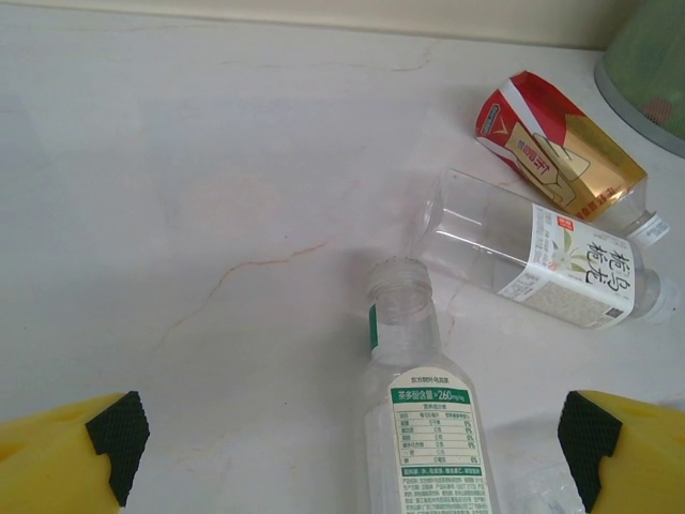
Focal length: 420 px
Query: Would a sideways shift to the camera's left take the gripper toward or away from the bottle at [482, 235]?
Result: Away from
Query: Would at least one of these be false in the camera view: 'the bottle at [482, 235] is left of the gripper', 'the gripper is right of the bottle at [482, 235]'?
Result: Yes
